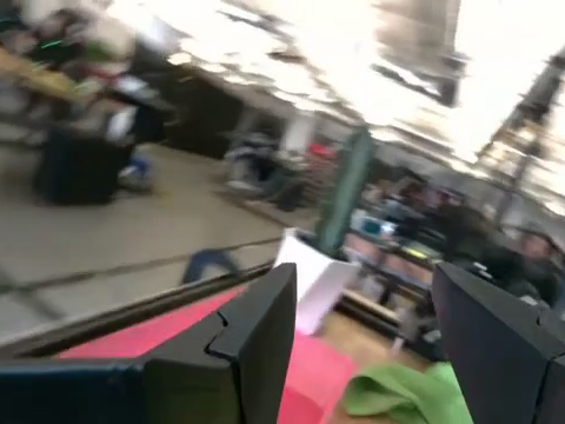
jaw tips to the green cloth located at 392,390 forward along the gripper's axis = 12 in
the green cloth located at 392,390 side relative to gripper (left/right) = right
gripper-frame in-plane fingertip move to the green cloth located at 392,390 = right 2 in, down 13 in
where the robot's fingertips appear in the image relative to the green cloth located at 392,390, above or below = above
